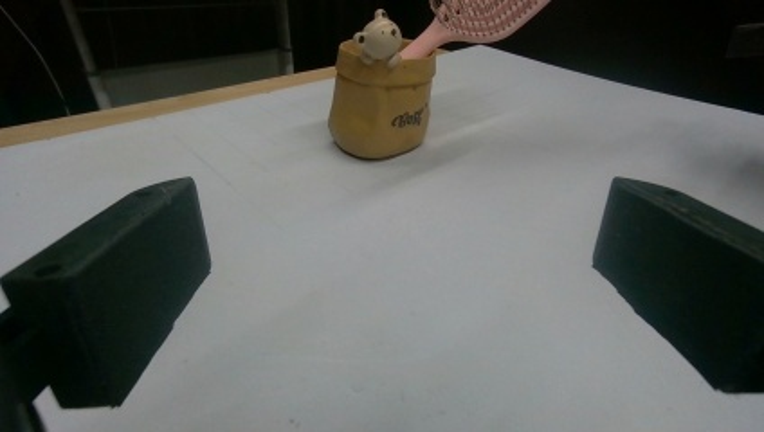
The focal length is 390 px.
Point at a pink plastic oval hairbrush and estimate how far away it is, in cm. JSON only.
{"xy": [476, 22], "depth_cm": 28.4}
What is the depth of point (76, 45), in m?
1.294
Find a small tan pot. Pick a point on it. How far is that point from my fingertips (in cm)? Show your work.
Where the fingertips would meet: at (400, 199), depth ≈ 10.8 cm
Small tan pot: at (381, 103), depth ≈ 28.7 cm
Ahead = object depth − fingertip depth = 28.7 − 10.8 = 17.9 cm
Right of the fingertips ≈ -0.6 cm
Down from the fingertips ≈ -7.9 cm
Straight-line distance = √(ahead² + right² + down²) = √(17.9² + (-0.6)² + (-7.9)²) = 19.6 cm
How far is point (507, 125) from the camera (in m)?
0.394
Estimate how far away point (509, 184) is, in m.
0.297
